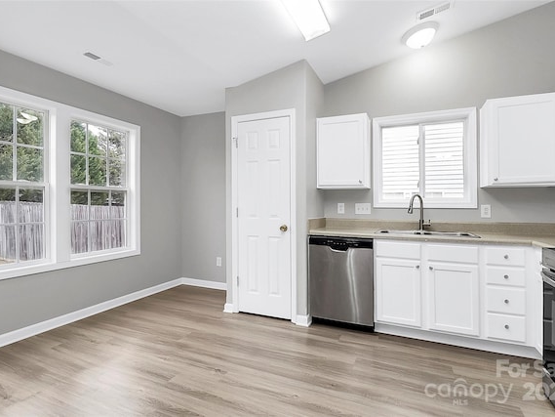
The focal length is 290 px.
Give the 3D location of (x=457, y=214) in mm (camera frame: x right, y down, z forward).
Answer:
(1872, 60, 2985)

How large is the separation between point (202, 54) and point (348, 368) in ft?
9.88

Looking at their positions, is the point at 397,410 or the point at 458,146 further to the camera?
the point at 458,146

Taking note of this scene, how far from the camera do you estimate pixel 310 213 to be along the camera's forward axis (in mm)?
3138

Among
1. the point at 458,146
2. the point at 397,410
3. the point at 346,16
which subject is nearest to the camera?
the point at 397,410

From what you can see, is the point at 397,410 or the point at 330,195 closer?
the point at 397,410

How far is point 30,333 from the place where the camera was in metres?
2.79

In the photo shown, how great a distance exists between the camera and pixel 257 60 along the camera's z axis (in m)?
2.93

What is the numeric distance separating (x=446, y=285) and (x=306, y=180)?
5.23 ft

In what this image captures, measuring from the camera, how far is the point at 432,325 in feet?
8.29

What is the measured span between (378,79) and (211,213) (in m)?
2.89

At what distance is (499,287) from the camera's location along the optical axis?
7.60ft

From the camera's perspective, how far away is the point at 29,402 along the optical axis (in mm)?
1855

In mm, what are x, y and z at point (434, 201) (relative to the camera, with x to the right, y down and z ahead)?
(1678, -73, 3080)

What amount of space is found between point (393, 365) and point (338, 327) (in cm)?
78

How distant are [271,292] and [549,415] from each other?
2255 mm

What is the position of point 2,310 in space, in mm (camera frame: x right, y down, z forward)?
(-2385, 881, 2609)

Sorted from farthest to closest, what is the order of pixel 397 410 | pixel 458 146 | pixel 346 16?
pixel 458 146, pixel 346 16, pixel 397 410

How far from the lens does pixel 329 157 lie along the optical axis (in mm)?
3176

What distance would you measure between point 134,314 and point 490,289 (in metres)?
3.52

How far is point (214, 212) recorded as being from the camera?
4441 millimetres

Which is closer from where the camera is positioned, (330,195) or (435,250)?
(435,250)

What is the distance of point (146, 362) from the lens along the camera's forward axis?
7.55ft
